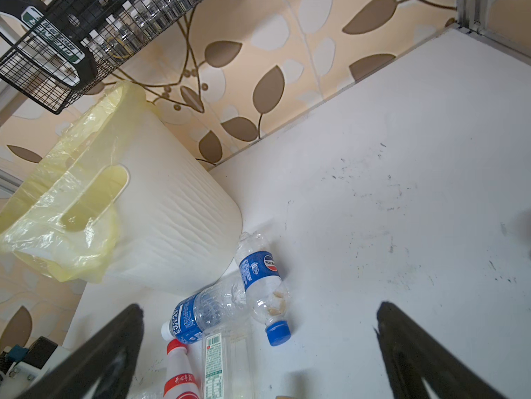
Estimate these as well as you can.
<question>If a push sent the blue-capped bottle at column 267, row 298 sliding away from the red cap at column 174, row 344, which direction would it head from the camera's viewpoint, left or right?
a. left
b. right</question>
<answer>b</answer>
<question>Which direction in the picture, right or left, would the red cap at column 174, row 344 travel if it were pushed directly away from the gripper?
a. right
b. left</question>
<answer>b</answer>
